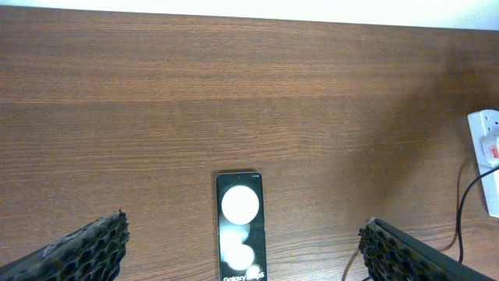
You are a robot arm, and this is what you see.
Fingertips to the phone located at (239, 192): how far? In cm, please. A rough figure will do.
29
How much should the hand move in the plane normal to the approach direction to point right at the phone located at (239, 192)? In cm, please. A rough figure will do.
2 to the left / 17 down
